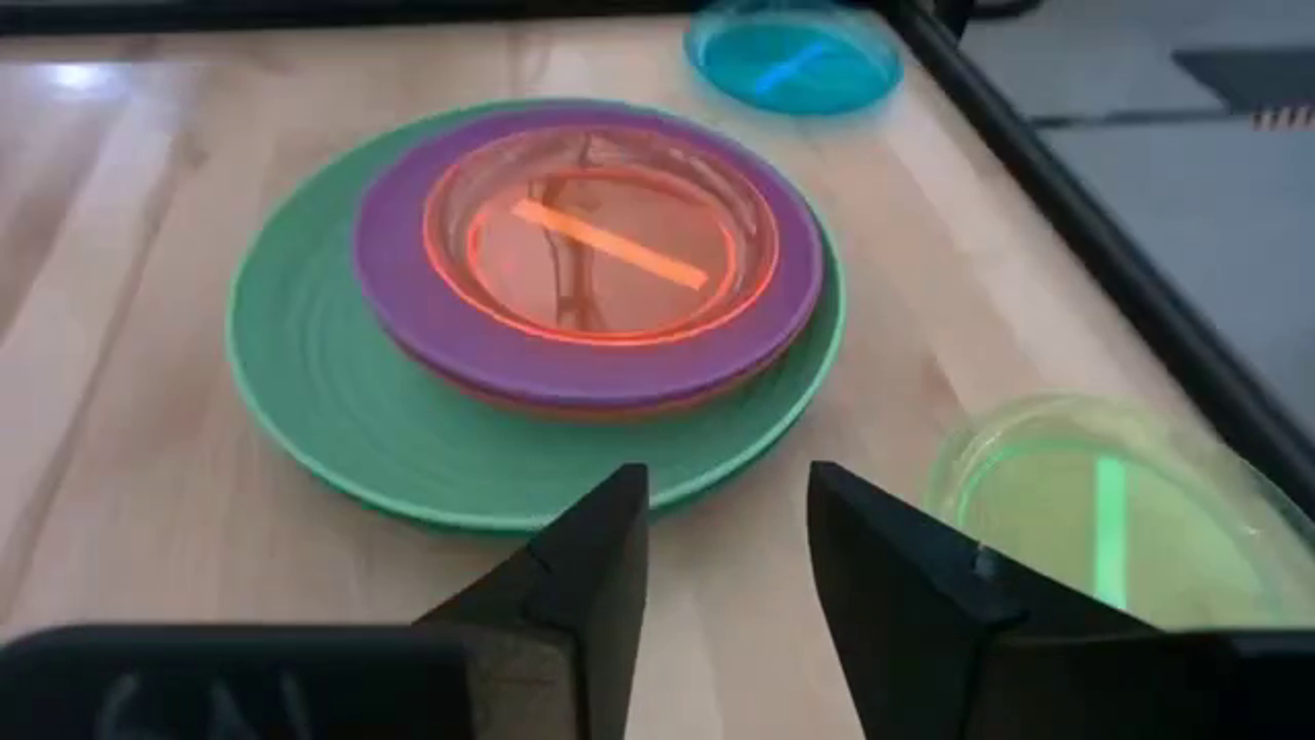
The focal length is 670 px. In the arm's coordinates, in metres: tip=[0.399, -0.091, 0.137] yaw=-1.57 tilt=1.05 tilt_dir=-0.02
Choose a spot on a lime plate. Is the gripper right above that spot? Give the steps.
Lime plate: pixel (1102, 504)
Where the gripper would land: (675, 707)
Error right in the image ≈ 0.178 m
Error up in the image ≈ 0.079 m
Image right, in the arm's axes = (cos(yaw), sin(yaw)) = (cos(-1.57), sin(-1.57)) = (0.001, -1.000)
Image up, in the arm's axes = (-sin(yaw), cos(yaw)) = (1.000, 0.001)
Move = error right × image right + error up × image up = 0.178 × (0.001, -1.000) + 0.079 × (1.000, 0.001) = (0.079, -0.178) m
New position = tip + move = (0.399, -0.091) + (0.079, -0.178) = (0.478, -0.269) m
Length of the move = √(0.079² + (-0.178)²) = 0.195 m
Lined up (within 0.02 m)? 0.195 ≥ 0.02, so no
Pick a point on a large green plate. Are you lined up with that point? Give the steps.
Large green plate: pixel (329, 391)
Where the gripper would land: (675, 707)
Error right in the image ≈ -0.137 m
Error up in the image ≈ 0.105 m
Image right, in the arm's axes = (cos(yaw), sin(yaw)) = (cos(-1.57), sin(-1.57)) = (0.001, -1.000)
Image up, in the arm's axes = (-sin(yaw), cos(yaw)) = (1.000, 0.001)
Move = error right × image right + error up × image up = -0.137 × (0.001, -1.000) + 0.105 × (1.000, 0.001) = (0.105, 0.137) m
New position = tip + move = (0.399, -0.091) + (0.105, 0.137) = (0.504, 0.046) m
Length of the move = √(0.105² + 0.137²) = 0.173 m
Lined up (within 0.02 m)? 0.173 ≥ 0.02, so no
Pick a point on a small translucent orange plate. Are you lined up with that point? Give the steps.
Small translucent orange plate: pixel (596, 235)
Where the gripper would land: (675, 707)
Error right in the image ≈ -0.037 m
Error up in the image ≈ 0.186 m
Image right, in the arm's axes = (cos(yaw), sin(yaw)) = (cos(-1.57), sin(-1.57)) = (0.001, -1.000)
Image up, in the arm's axes = (-sin(yaw), cos(yaw)) = (1.000, 0.001)
Move = error right × image right + error up × image up = -0.037 × (0.001, -1.000) + 0.186 × (1.000, 0.001) = (0.186, 0.037) m
New position = tip + move = (0.399, -0.091) + (0.186, 0.037) = (0.585, -0.054) m
Length of the move = √(0.186² + 0.037²) = 0.190 m
Lined up (within 0.02 m)? 0.190 ≥ 0.02, so no
